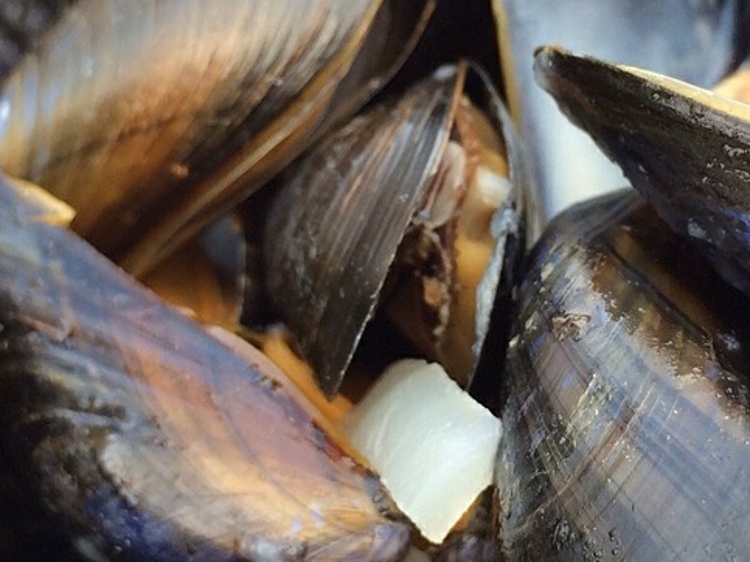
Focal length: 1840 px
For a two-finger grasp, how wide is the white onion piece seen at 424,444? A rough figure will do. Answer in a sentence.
The span of the white onion piece seen at 424,444 from edge to edge is 1 centimeter.
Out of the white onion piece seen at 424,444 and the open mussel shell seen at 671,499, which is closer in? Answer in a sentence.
Checking the white onion piece seen at 424,444 against the open mussel shell seen at 671,499, the one with less depth is the open mussel shell.
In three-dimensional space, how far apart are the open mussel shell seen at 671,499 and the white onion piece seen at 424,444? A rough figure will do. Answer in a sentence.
The distance of the open mussel shell seen at 671,499 from the white onion piece seen at 424,444 is about 3 centimeters.
